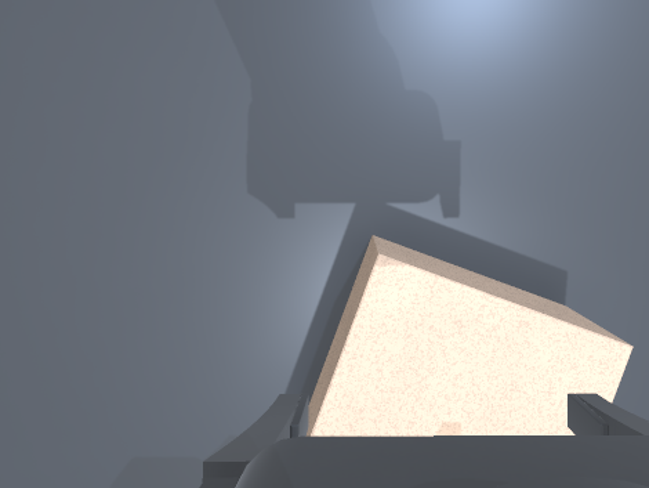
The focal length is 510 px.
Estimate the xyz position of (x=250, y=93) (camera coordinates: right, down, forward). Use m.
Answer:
(-0.044, -0.093, 0.310)

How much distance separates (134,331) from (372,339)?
0.539 feet

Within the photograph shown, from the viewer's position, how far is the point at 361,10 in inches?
11.78

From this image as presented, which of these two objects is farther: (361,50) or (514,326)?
(361,50)

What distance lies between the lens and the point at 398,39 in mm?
300

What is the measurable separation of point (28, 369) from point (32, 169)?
0.121 meters

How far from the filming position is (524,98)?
30.0 centimetres

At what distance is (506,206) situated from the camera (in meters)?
0.309

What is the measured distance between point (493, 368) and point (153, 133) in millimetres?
235

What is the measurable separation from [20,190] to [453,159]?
0.262 m

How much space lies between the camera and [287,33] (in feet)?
0.997

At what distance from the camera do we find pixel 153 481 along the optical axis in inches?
13.57

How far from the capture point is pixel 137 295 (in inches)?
13.00

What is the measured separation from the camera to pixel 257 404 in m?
0.335

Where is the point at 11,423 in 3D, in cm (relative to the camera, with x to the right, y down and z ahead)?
(-18.6, 10.6, 34.5)

